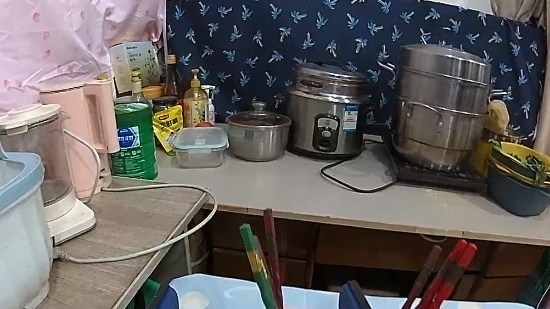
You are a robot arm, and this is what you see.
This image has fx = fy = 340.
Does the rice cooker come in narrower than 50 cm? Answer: yes
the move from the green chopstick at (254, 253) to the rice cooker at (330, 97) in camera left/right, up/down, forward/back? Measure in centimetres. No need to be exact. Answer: 20 right, 32 up and 62 forward
